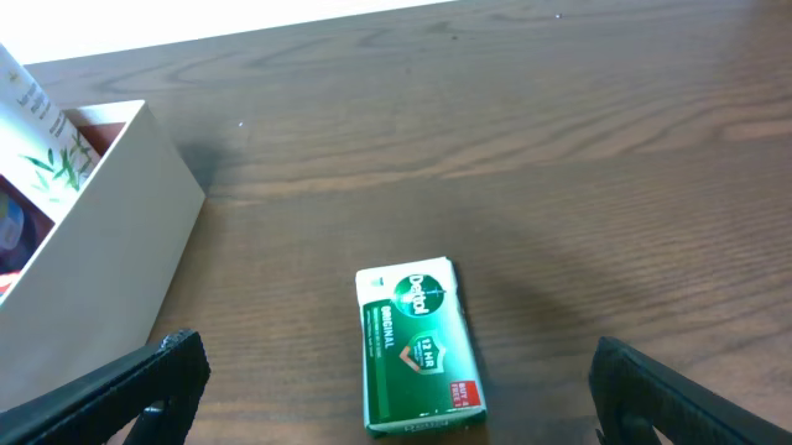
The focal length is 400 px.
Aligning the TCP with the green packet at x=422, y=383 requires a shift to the right.
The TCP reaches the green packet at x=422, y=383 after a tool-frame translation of 0.5 inches to the right, 3.0 inches down and 2.6 inches forward.
